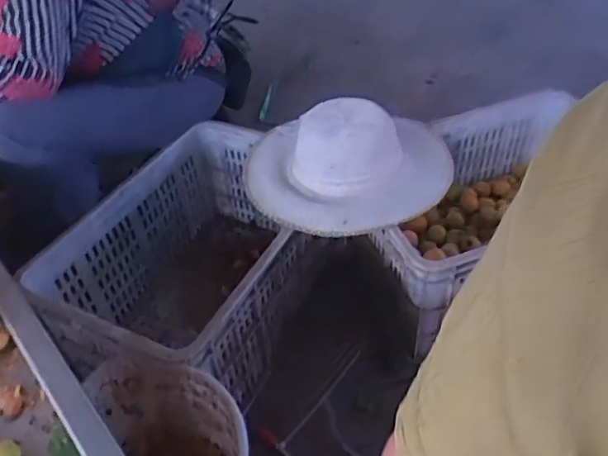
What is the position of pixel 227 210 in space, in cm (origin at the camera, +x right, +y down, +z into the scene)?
(-18.6, -4.3, 133.8)

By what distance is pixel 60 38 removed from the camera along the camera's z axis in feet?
3.025

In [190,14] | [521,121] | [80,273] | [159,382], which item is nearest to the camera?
[159,382]

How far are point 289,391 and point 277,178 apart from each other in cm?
40.7

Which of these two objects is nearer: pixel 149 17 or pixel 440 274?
pixel 440 274

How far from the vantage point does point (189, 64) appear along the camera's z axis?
112.2 centimetres

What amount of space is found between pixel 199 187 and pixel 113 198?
0.253 m

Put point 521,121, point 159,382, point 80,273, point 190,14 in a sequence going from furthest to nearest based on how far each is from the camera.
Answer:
point 521,121 > point 190,14 > point 80,273 > point 159,382

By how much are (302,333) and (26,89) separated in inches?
25.68

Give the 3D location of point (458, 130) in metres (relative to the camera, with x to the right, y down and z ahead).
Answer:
(0.326, -0.205, 1.163)

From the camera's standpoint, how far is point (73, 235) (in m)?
0.980

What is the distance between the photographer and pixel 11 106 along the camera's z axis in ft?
3.014

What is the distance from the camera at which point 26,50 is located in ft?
2.815

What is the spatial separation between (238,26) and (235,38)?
3.9 centimetres

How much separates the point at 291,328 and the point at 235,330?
0.699ft

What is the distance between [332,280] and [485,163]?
477mm

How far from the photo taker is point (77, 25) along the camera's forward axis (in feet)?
3.131

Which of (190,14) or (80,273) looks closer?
(80,273)

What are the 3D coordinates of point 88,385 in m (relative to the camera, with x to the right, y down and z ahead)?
(-0.305, 0.223, 0.778)

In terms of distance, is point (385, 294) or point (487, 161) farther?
point (487, 161)

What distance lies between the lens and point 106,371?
783 millimetres

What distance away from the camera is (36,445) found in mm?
536

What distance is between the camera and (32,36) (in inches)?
34.30
